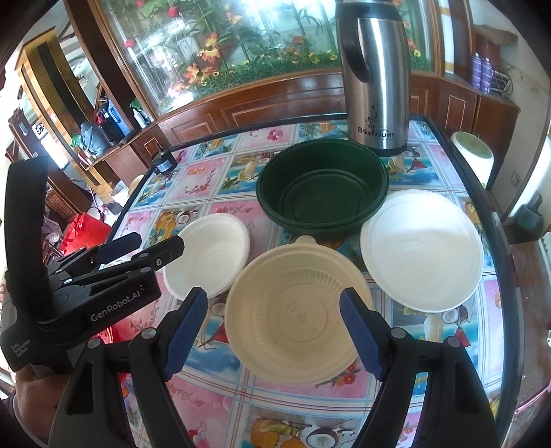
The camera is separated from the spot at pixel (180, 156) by 545 millimetres.
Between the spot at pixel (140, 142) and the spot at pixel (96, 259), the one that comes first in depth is the spot at pixel (96, 259).
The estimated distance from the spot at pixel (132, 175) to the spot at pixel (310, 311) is 1704 millimetres.
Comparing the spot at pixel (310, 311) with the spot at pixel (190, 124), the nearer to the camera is the spot at pixel (310, 311).
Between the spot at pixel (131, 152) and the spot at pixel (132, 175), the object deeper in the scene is the spot at pixel (132, 175).
